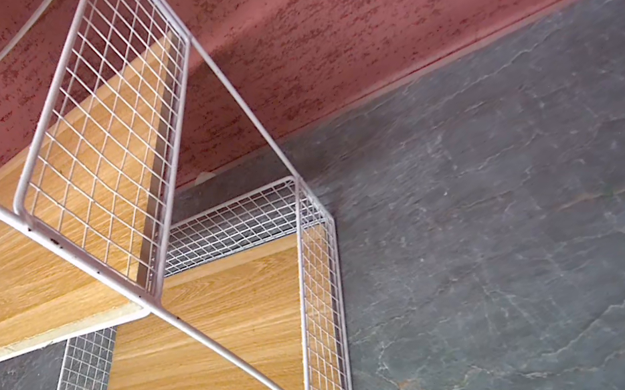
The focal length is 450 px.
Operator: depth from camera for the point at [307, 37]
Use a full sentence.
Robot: The point at [307, 37] appears at a camera distance of 51.2cm.
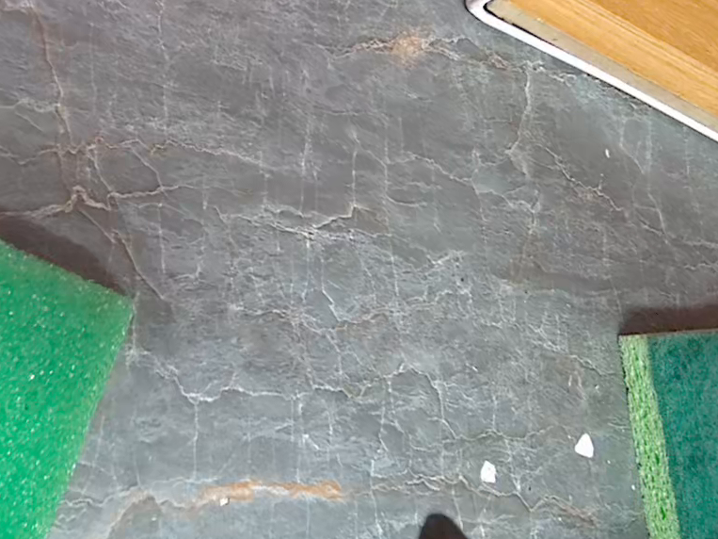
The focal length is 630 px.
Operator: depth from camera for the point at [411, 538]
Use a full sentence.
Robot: The point at [411, 538] appears at a camera distance of 25.5cm.
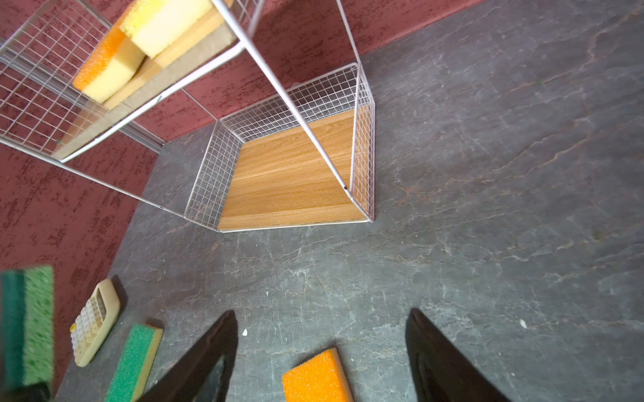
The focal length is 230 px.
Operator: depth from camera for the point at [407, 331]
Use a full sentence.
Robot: The point at [407, 331] appears at a camera distance of 9.3cm.
